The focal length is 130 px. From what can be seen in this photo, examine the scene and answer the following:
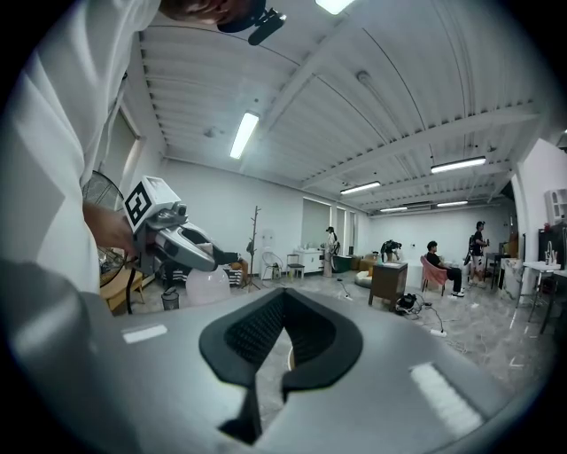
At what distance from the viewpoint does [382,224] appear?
5818mm

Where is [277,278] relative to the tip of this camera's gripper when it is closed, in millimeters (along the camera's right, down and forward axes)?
(-206, 1456, 3376)

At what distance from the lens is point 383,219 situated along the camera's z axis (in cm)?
581.6

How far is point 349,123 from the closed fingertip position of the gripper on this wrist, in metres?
2.41

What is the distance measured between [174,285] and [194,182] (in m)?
2.37

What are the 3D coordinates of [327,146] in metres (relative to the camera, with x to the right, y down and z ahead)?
(0.803, -1.480, 2.294)

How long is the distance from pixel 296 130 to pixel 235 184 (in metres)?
2.11

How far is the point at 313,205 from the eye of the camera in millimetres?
4659

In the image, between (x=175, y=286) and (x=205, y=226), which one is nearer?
(x=175, y=286)

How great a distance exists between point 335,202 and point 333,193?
0.53m

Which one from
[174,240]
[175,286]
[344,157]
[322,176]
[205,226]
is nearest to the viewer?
[174,240]

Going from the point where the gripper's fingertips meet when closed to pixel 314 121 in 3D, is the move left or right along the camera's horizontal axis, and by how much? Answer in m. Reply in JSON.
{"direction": "right", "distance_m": 0.445}

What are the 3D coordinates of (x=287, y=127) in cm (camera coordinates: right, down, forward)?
(3.2, -157.6, 190.0)

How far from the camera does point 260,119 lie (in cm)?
168.7

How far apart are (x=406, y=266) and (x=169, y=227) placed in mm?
3186

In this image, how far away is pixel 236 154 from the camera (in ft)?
7.08

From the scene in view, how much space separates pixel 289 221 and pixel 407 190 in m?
4.21

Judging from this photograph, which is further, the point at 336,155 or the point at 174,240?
the point at 336,155

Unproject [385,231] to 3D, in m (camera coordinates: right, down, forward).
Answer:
(4.919, 0.400, 5.638)

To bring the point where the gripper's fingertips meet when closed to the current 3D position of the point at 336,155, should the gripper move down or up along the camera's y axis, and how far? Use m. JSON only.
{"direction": "up", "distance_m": 1.486}

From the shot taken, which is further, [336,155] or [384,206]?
[384,206]

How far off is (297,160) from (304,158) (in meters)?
0.18

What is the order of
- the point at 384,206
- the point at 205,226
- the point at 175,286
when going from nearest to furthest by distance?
the point at 175,286
the point at 205,226
the point at 384,206

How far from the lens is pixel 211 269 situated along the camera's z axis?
0.595 feet

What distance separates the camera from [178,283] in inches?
85.91

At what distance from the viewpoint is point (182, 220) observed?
0.20m

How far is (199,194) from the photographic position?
2891mm
